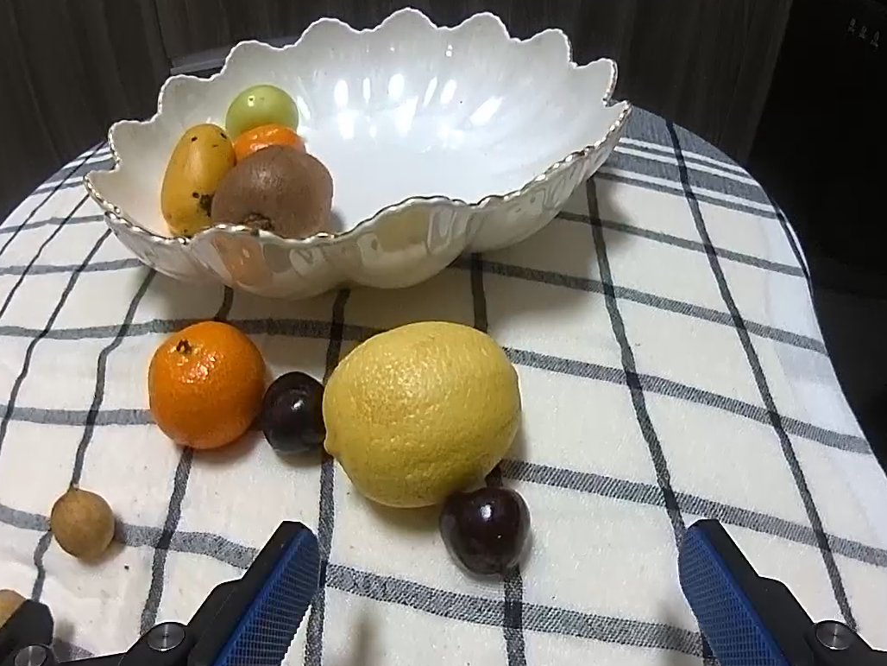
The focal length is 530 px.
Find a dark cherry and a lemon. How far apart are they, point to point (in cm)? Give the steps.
Dark cherry: at (482, 524), depth ≈ 14.5 cm
Lemon: at (420, 407), depth ≈ 14.0 cm
Gap across the image ≈ 3.7 cm
Depth gap = 14.5 − 14.0 = 0.5 cm
Total distance = √(gap across the image² + depth gap²) = √(3.7² + 0.5²) = 3.7 cm
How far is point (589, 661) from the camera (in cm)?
14.0
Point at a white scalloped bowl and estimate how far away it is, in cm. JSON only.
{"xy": [454, 142], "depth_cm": 31.5}
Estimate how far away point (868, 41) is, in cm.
38.6
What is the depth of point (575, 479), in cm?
18.0
